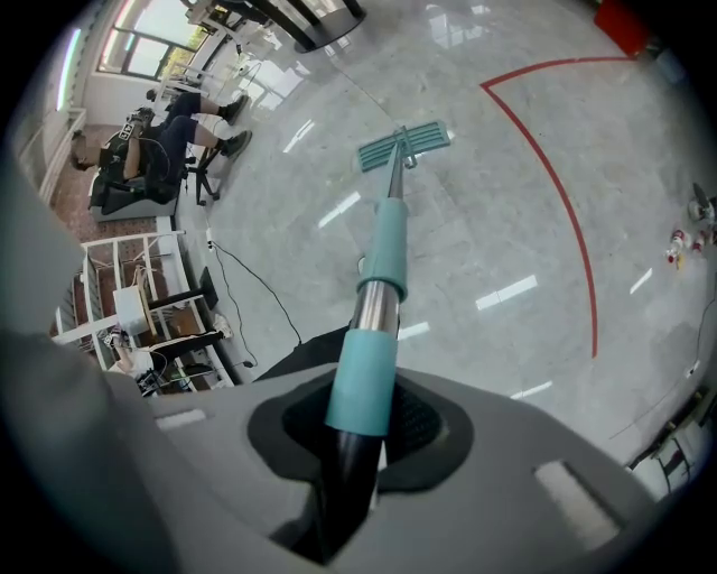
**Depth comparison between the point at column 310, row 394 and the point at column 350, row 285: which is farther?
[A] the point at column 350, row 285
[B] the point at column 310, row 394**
[A]

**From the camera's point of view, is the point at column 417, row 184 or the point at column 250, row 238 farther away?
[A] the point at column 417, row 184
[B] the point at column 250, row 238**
[B]

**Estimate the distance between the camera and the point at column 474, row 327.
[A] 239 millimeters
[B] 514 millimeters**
[B]

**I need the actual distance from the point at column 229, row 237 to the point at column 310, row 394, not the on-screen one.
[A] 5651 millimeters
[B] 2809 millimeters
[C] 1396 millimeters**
[C]

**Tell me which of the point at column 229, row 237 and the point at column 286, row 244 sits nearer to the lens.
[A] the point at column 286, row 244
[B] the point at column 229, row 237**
[A]

